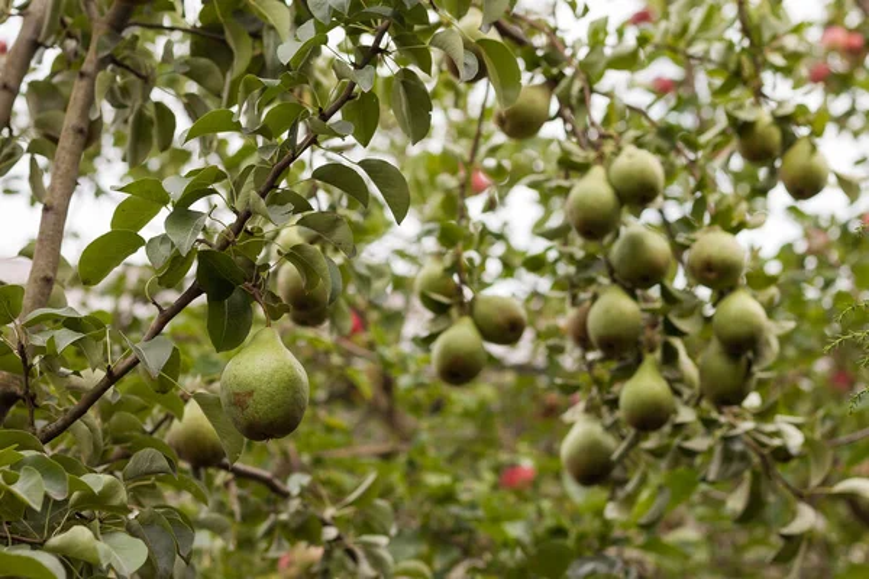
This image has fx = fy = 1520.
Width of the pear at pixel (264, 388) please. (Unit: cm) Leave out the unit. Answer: 7
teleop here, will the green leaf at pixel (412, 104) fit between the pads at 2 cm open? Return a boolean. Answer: False
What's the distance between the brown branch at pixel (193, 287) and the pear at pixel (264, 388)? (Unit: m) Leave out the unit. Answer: 0.10
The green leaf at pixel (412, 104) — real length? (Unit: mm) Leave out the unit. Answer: 63
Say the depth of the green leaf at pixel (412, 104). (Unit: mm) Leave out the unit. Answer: 1296
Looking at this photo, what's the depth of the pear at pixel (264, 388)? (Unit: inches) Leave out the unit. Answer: 46
